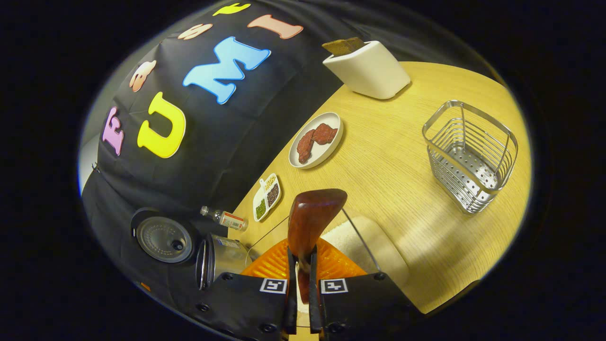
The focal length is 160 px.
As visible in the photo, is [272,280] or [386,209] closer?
[272,280]

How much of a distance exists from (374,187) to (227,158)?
679 millimetres

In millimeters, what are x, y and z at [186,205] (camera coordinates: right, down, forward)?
(-702, 220, 685)

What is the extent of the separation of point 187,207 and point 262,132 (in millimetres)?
678

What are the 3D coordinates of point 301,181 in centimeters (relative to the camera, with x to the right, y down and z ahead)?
(-0.7, 2.6, 42.5)

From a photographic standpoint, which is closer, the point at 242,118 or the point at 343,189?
the point at 343,189

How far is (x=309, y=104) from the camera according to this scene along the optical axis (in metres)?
0.69

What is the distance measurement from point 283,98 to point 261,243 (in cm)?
69.3

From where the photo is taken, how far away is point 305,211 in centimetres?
8.4

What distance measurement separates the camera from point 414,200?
176mm

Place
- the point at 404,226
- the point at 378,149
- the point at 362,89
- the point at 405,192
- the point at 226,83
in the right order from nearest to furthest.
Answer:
the point at 404,226
the point at 405,192
the point at 378,149
the point at 362,89
the point at 226,83

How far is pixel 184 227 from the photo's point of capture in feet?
1.05

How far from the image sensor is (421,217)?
0.506ft

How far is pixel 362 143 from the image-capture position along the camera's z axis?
0.32 m

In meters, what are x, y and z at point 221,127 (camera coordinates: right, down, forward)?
(-0.389, -0.247, 0.610)

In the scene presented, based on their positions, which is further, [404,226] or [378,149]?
[378,149]

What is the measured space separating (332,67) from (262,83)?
37.8 centimetres

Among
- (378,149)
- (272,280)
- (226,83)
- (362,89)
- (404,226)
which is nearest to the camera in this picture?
(272,280)

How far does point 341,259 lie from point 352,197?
18.6 centimetres

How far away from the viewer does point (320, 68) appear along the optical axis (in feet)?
2.00

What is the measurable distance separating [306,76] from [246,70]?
298 millimetres

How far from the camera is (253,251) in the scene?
42.2 cm

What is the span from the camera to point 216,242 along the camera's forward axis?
304mm
